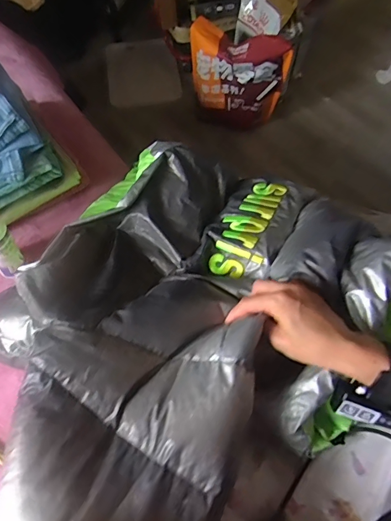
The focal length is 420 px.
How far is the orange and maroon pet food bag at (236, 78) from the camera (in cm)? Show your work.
Opposite edges: (198, 16), (264, 122)
True size ≈ 39.7 cm
Size in the image = √((264 - 198)² + (122 - 16)²) = 125 px
Depth = focal length · true size / size in the image = 420 · 39.7 / 125 = 133.4 cm
